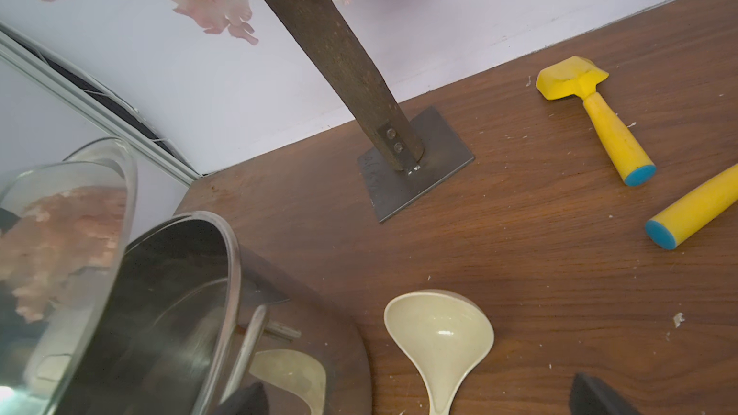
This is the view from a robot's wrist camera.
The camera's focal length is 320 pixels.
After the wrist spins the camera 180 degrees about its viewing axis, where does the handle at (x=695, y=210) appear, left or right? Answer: left
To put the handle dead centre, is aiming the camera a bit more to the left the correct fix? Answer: no
